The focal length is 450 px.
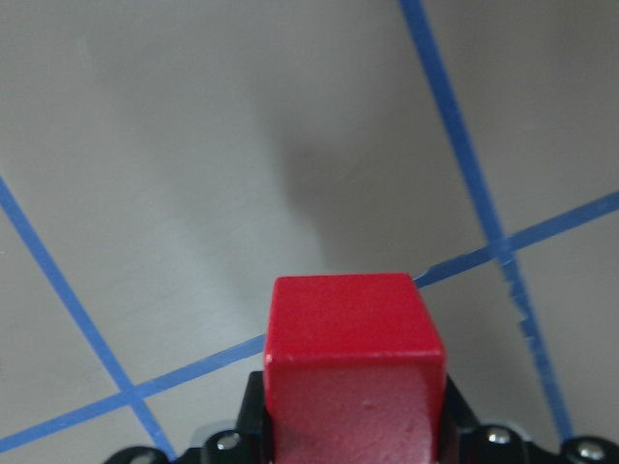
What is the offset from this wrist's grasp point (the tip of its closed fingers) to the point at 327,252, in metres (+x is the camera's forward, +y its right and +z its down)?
(0.100, -0.004, -0.046)

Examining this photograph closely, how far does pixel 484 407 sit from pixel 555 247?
0.11 meters

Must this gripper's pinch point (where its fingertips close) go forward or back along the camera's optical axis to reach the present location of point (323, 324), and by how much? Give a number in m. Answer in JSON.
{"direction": "back", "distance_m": 0.028}

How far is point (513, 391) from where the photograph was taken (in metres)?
0.28

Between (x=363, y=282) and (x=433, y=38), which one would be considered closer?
(x=363, y=282)

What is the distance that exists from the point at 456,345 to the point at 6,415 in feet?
0.98

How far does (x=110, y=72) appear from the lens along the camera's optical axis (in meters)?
0.24

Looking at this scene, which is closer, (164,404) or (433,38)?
(433,38)

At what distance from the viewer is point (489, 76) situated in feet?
0.76

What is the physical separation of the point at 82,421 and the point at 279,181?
0.692ft

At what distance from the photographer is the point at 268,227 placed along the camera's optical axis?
0.844 ft

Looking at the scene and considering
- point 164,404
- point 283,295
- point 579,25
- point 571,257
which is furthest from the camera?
point 164,404

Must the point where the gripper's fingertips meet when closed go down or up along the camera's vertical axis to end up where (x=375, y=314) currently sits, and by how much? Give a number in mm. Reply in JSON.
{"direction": "up", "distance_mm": 33}

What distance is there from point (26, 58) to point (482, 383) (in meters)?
0.32

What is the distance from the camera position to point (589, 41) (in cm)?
22.5

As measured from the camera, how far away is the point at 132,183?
9.96 inches

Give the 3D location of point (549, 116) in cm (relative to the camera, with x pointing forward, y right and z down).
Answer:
(23.5, 12.4, -6.1)

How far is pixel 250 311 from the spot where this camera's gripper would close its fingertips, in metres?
0.12

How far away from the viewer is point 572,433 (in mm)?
287

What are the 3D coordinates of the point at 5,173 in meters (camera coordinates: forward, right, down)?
(0.254, -0.176, -0.033)

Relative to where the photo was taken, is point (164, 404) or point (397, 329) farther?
point (164, 404)

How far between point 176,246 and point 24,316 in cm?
11.1

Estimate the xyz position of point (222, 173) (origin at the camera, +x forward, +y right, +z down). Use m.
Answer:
(0.250, -0.051, -0.032)

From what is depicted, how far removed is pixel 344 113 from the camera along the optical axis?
239mm

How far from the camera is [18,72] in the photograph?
0.782 feet

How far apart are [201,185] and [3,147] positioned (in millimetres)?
113

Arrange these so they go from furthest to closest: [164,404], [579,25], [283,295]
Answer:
1. [164,404]
2. [579,25]
3. [283,295]
